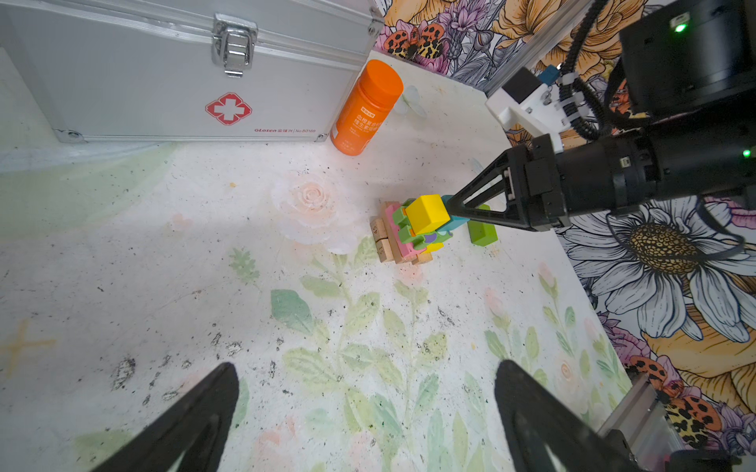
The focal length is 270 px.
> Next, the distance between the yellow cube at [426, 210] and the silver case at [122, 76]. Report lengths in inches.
~11 in
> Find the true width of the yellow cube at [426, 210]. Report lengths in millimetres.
~41 mm
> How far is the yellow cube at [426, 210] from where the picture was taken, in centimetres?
~28 cm
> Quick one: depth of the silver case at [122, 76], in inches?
~8 in
